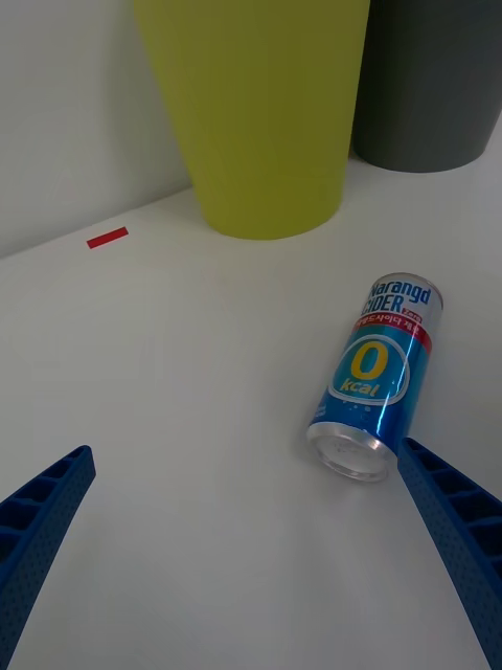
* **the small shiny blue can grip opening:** 1.9 inches
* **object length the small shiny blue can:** 5.6 inches
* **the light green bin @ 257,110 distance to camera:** 12.6 inches
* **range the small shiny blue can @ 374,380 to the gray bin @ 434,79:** 13.7 inches
